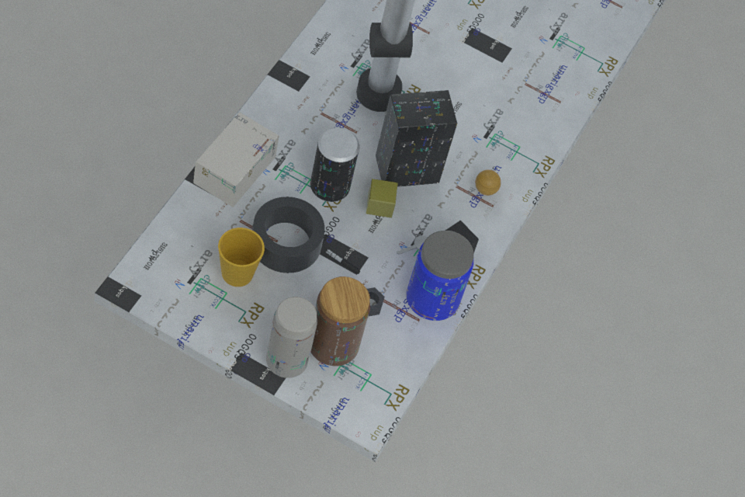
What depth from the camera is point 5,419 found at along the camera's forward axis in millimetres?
3335

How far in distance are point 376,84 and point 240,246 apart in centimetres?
39.1

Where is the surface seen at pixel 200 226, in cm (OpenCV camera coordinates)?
(-27.3, -3.5, 281.7)

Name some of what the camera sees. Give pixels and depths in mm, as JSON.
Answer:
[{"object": "ball", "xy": [487, 182], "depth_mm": 2894}, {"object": "box", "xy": [416, 137], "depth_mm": 2798}]

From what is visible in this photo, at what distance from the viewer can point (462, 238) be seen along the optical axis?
270.5 cm

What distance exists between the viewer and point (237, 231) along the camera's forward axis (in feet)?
8.976

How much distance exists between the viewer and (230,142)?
9.306 feet

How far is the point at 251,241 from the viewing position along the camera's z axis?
2748 millimetres

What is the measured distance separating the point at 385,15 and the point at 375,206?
30.6 centimetres

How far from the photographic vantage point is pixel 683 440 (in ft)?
11.533

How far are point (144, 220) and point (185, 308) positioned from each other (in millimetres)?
909

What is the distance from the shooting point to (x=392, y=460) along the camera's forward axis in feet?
11.165

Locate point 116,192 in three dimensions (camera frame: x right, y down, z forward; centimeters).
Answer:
(-52.4, -11.5, 363.9)

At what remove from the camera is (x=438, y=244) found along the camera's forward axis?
2694mm

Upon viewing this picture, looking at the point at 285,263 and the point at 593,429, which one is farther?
the point at 593,429

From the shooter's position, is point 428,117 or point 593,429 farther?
point 593,429

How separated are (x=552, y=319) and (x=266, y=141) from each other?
995 millimetres

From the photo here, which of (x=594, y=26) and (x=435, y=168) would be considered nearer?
(x=435, y=168)
